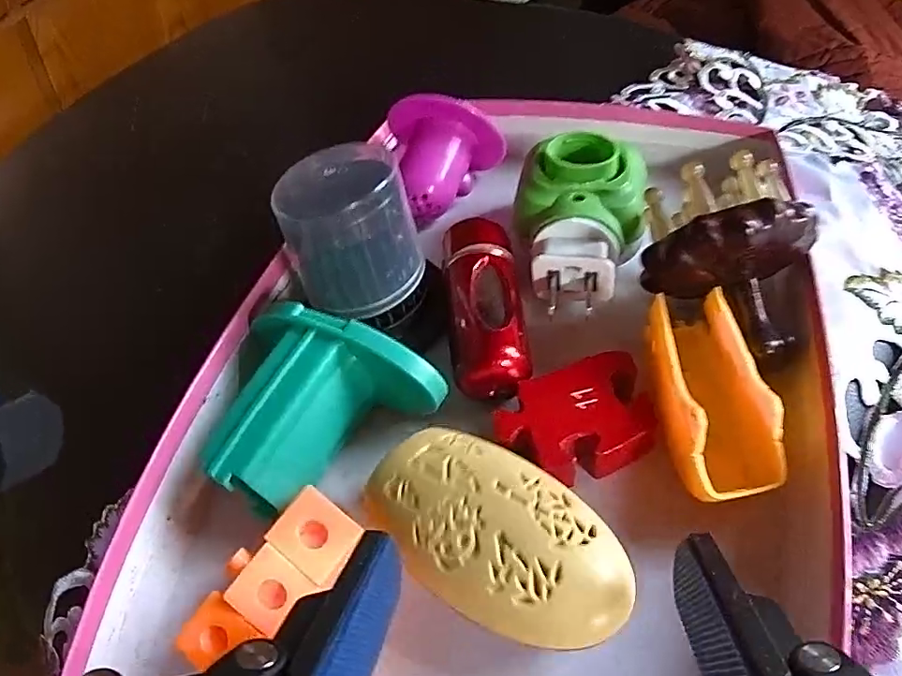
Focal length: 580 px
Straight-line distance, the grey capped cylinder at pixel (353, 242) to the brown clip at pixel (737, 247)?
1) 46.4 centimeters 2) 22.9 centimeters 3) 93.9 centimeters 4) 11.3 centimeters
4) 11.3 centimeters
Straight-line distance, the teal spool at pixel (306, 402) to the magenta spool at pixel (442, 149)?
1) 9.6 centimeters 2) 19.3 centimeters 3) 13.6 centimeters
3) 13.6 centimeters
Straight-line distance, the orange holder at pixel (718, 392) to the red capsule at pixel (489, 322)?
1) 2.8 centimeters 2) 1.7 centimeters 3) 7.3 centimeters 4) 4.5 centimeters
3) 7.3 centimeters
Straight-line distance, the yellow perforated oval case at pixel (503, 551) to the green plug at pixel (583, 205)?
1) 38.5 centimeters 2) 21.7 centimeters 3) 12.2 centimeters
3) 12.2 centimeters
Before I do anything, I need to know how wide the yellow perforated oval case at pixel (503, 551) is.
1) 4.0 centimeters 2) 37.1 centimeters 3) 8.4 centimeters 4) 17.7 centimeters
1) 4.0 centimeters
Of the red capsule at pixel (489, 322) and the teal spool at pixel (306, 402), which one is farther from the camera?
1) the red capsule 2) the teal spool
1) the red capsule
